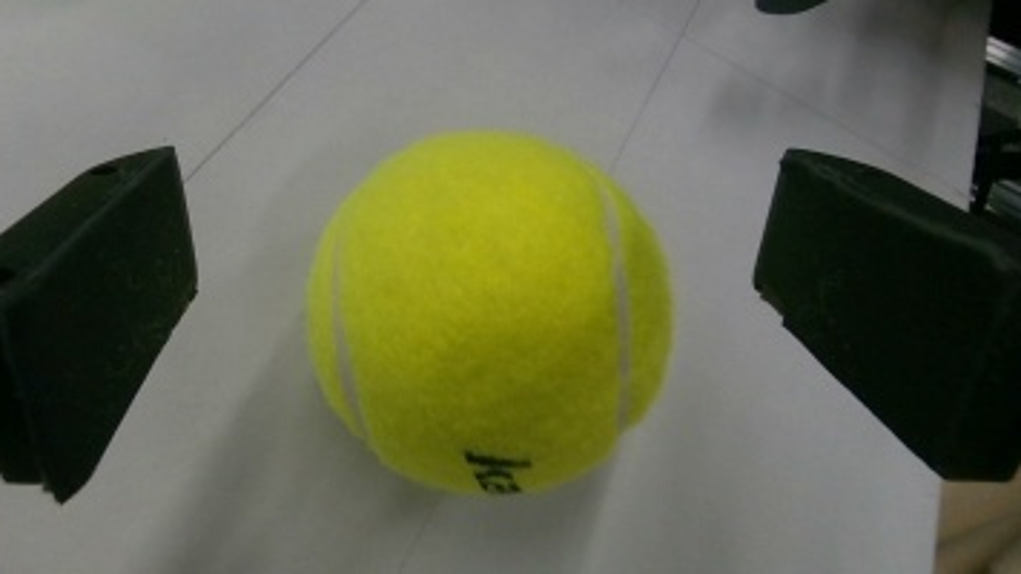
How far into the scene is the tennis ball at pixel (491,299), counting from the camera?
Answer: 88 millimeters.
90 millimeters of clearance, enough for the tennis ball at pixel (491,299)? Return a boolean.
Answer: True
